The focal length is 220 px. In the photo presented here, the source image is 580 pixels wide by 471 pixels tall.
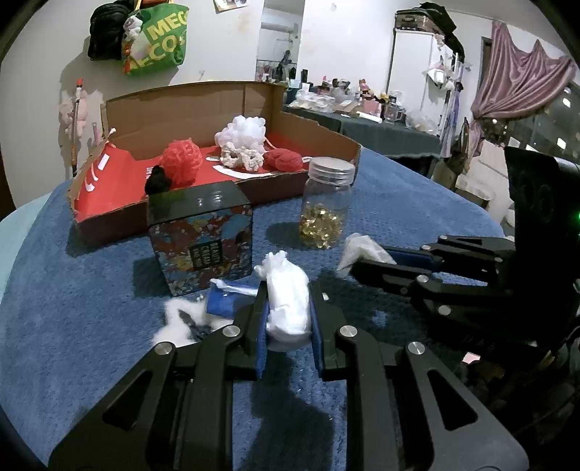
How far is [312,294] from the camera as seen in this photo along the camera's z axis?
105 mm

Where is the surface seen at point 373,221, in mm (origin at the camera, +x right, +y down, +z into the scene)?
(104, -12, 258)

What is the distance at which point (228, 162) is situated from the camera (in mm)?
327

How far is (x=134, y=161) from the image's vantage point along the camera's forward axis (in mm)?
335

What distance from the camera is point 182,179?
0.857 feet

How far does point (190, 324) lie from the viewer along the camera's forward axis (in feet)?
0.400

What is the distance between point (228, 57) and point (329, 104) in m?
0.651

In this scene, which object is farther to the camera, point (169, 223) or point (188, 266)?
point (188, 266)

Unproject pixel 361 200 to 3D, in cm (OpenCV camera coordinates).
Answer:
(10.3, -4.2, 29.8)

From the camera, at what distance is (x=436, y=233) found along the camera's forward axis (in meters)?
0.253

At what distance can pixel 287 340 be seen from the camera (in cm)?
8.8

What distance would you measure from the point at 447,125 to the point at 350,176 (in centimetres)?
237.1

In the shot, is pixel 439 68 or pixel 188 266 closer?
pixel 188 266

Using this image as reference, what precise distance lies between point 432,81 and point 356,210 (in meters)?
1.967

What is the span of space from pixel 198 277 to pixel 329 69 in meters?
1.738

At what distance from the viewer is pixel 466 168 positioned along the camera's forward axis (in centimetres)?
171.4

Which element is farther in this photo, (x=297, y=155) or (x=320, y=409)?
(x=297, y=155)

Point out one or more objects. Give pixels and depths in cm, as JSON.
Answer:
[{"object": "dark printed carton", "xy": [201, 236], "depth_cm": 13.1}, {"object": "white cotton wad", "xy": [288, 300], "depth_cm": 9.9}, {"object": "open cardboard box", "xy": [315, 128], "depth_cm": 34.9}, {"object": "blue packet", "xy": [220, 303], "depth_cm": 12.7}, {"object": "tissue", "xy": [359, 246], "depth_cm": 14.5}]
